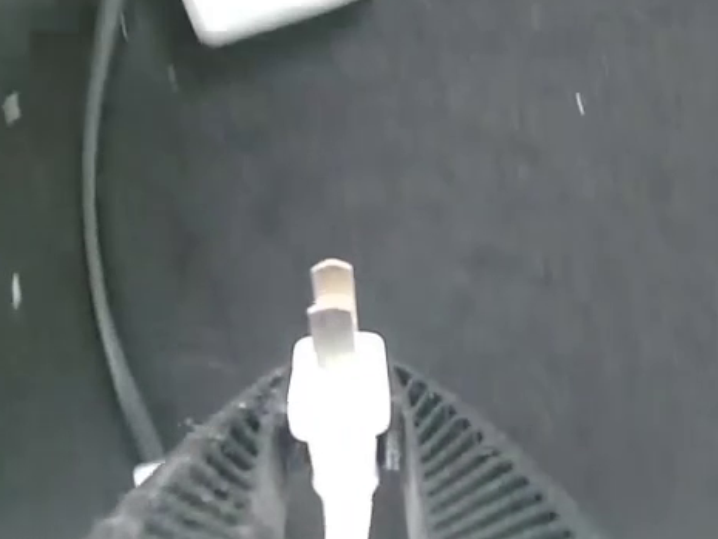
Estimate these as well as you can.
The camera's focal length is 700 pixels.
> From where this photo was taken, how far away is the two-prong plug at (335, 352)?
about 4.7 in
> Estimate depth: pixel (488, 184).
about 7.4 in
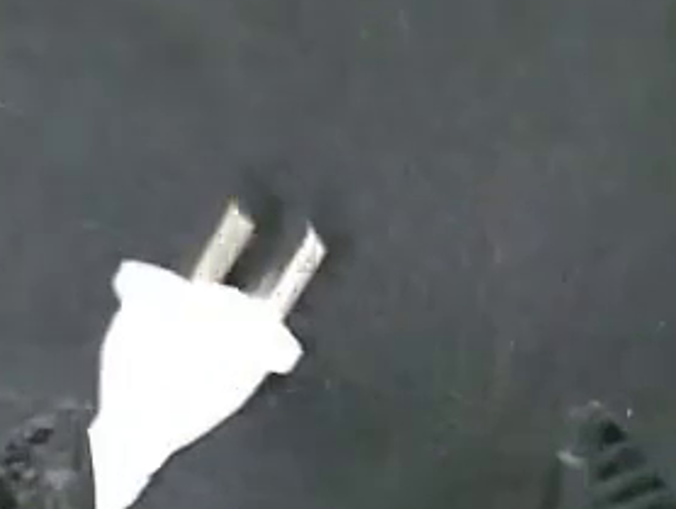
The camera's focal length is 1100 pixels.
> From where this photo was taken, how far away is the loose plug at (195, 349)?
about 6.0 in
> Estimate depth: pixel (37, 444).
about 4.4 in
